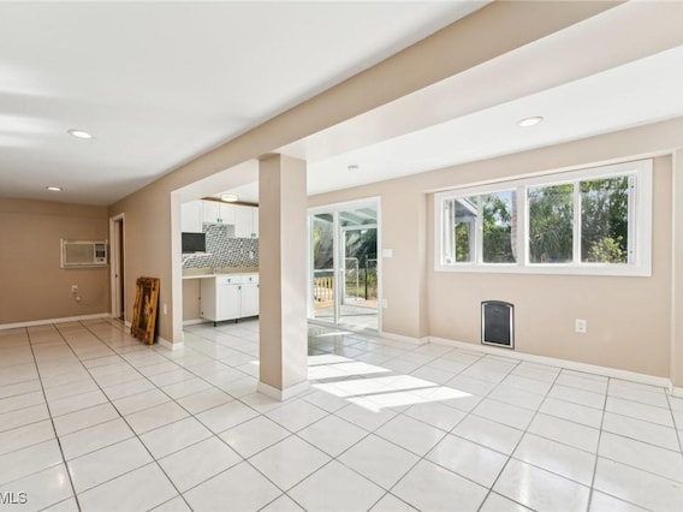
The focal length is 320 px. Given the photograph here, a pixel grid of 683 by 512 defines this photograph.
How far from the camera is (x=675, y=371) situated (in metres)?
2.86

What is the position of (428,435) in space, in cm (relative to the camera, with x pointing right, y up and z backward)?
(58, -121, -220)

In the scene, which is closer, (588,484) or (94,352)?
(588,484)

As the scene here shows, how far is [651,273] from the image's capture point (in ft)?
9.97

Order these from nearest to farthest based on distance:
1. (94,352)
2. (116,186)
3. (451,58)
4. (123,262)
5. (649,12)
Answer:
(649,12) < (451,58) < (94,352) < (116,186) < (123,262)

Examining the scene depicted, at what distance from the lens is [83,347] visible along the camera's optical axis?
4.18 m

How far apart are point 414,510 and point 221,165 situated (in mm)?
3006

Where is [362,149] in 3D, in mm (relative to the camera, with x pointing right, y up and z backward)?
(204, 1071, -3248)

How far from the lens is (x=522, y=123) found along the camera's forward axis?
2713 millimetres

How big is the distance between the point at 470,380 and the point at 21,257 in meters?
7.33

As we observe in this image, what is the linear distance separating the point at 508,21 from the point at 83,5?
5.85 ft

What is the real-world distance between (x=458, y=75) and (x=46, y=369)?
466 centimetres

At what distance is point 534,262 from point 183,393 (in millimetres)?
3876

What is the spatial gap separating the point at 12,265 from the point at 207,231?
3282 mm

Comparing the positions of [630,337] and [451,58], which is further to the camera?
[630,337]

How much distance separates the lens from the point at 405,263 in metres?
4.56

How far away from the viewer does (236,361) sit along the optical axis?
370 centimetres

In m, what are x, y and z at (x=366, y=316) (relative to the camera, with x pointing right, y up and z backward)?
(0.42, -1.05, -5.62)

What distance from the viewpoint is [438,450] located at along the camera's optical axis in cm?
204

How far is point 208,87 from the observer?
2.02 m

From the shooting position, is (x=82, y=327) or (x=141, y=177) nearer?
(x=141, y=177)

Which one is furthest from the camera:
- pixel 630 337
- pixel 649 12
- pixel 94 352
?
pixel 94 352

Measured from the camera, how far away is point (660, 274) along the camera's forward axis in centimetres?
300
